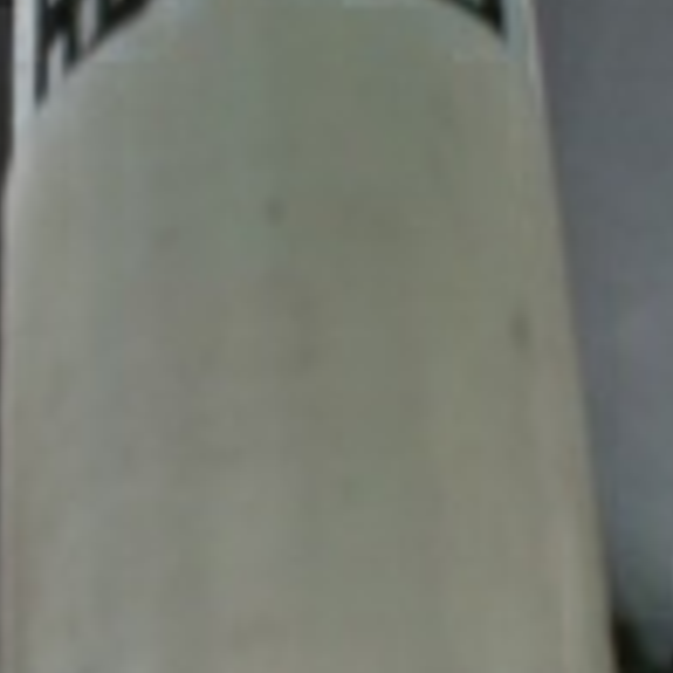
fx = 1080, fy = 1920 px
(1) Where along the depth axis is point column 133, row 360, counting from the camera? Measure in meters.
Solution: 0.075
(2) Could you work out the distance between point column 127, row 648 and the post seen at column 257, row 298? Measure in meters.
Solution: 0.016
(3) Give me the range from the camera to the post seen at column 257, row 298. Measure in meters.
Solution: 0.074
